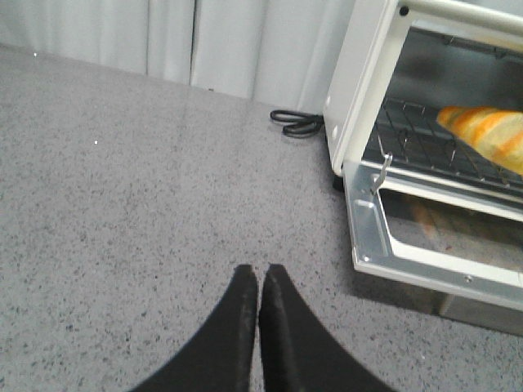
Input: Relative to the hand, does the bread fall on the left or right?
Output: right
Input: Report the distance the bread lies ahead of the fingertips along the gripper's heading. [cm] Number only.
Output: 28.4
